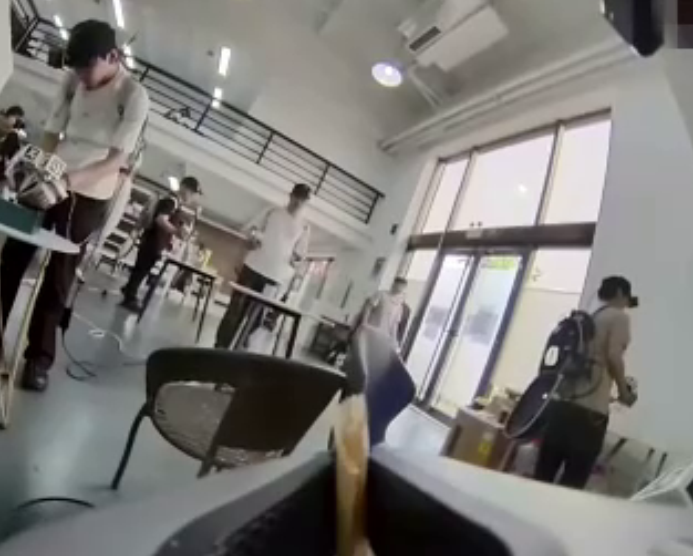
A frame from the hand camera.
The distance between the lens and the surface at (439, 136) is 518.8 cm.
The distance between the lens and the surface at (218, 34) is 460.3 cm.
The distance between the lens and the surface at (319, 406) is 79.2 cm.
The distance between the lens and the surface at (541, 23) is 326.7 cm.
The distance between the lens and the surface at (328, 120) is 537.3 cm.
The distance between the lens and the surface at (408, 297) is 513.0 cm.
